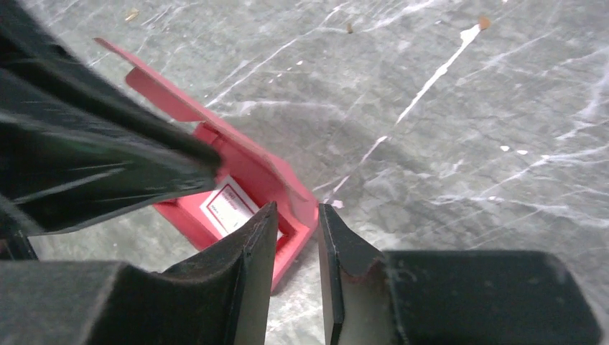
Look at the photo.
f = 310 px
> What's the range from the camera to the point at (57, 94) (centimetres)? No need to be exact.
13
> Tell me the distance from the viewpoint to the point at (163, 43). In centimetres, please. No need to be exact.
33
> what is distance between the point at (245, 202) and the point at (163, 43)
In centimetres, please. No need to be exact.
21
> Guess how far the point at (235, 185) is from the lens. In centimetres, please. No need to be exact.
25
